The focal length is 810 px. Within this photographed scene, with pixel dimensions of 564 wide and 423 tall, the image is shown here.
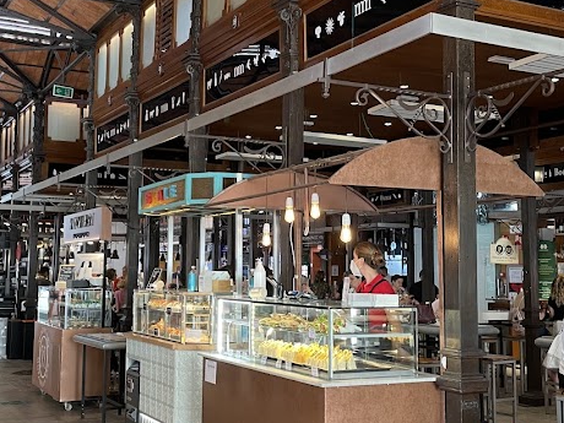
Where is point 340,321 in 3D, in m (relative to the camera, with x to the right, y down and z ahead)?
(0.36, 0.68, 5.07)

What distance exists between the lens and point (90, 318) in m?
11.1

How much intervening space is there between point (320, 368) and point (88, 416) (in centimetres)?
571

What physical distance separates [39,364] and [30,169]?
26.0 feet

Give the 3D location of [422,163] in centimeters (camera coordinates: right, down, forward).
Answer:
(95, -33, 548)

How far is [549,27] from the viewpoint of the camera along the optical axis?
6128 mm

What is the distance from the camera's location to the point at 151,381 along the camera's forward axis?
7.66m

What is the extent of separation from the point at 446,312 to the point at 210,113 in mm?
4803

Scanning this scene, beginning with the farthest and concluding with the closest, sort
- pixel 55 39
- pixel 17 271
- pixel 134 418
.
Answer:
pixel 17 271 > pixel 55 39 > pixel 134 418

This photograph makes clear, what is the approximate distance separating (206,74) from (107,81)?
4.38 metres

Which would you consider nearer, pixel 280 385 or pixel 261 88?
pixel 280 385

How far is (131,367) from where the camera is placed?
323 inches

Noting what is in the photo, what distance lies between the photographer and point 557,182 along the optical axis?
1438 centimetres

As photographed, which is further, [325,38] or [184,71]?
[184,71]

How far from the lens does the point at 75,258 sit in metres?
15.7

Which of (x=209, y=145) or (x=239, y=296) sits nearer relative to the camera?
(x=239, y=296)

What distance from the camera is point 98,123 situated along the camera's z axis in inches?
554

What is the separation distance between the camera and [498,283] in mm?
17357

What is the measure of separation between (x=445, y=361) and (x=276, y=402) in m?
1.14

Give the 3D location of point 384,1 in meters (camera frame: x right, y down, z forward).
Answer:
(0.82, -1.68, 6.45)

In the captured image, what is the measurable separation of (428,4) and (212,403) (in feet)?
11.3

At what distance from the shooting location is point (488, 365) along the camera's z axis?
8.78 meters

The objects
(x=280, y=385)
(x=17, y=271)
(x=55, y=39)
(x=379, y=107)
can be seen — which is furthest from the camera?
(x=17, y=271)
